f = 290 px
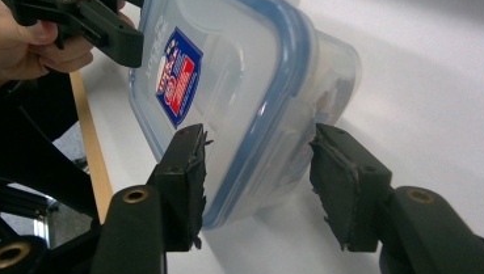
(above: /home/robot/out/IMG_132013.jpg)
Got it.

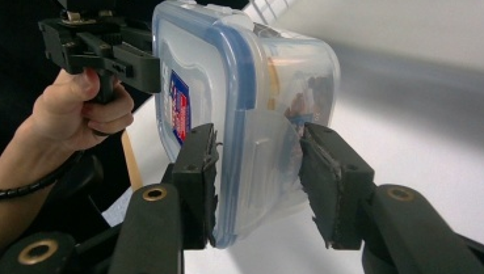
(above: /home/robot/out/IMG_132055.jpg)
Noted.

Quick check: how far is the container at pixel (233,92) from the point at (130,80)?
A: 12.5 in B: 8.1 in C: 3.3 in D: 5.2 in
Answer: D
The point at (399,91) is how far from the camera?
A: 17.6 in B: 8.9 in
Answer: B
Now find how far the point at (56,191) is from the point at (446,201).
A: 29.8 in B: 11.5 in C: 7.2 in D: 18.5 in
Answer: D
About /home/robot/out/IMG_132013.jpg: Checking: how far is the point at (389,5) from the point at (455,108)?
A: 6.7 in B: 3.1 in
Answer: B
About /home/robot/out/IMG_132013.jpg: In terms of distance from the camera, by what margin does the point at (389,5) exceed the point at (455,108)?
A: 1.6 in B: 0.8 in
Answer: A
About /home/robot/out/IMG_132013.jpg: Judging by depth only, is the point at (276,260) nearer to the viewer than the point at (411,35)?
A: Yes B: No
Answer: A
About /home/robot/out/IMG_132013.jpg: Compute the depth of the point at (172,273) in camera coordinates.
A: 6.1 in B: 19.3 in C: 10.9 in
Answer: A
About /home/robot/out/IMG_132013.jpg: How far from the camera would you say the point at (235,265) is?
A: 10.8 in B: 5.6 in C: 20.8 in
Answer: B
